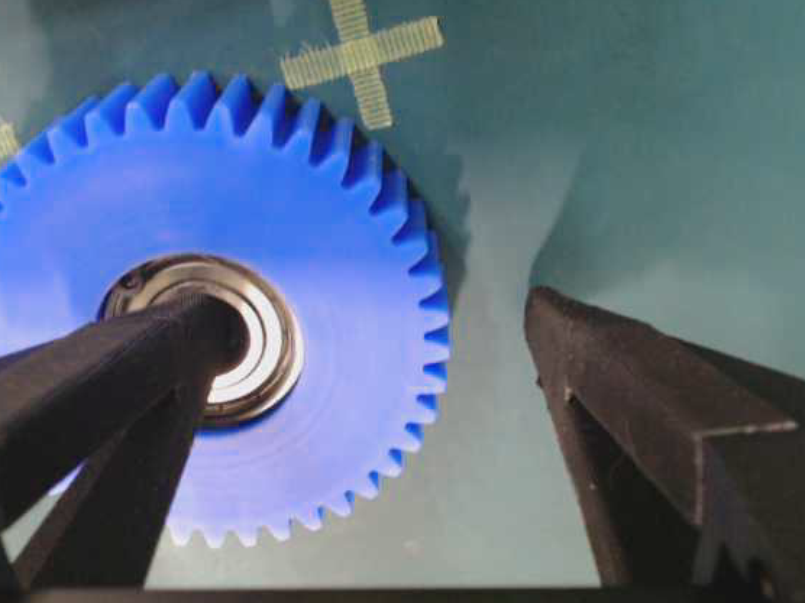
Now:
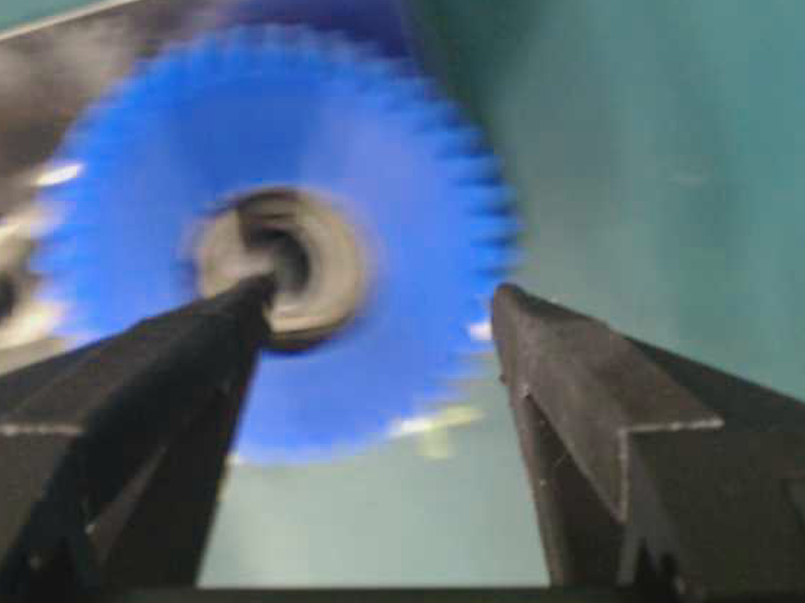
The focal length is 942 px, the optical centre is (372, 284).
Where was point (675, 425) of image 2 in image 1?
on the gripper
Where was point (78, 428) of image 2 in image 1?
on the gripper
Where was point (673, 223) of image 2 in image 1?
out of view
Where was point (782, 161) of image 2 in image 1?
out of view
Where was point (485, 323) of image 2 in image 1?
moved
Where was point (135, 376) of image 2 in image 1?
on the gripper
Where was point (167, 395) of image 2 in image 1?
on the gripper
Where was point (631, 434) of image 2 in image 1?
on the gripper
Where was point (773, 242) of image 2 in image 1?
out of view
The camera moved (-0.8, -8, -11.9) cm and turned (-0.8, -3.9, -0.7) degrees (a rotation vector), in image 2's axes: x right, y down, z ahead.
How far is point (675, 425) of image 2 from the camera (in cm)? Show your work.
Match in image 1: it moves with the camera, so can't triangulate
Depth ≈ 9.2 cm
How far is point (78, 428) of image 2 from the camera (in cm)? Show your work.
Match in image 1: it moves with the camera, so can't triangulate
Depth ≈ 9.3 cm
